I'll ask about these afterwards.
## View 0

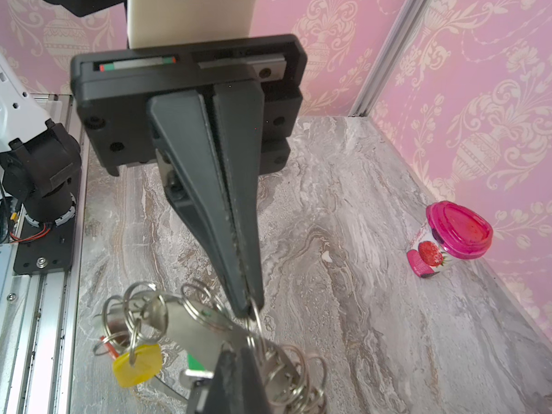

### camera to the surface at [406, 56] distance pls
It's about 81.0 centimetres away.

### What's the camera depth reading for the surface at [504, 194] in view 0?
Close to 64.3 centimetres.

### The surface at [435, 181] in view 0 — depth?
76.6 centimetres or so.

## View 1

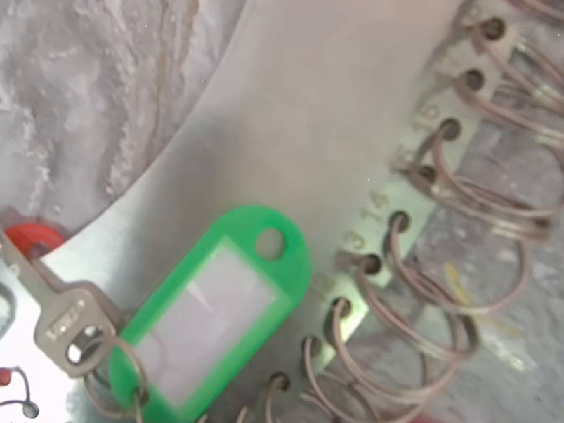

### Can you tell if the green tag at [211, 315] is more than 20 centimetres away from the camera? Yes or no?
no

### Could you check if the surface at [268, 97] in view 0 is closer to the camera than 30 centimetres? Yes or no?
yes

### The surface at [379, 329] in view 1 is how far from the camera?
Around 10.9 centimetres.

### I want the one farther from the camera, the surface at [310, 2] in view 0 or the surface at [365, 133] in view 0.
The surface at [365, 133] in view 0, by depth.

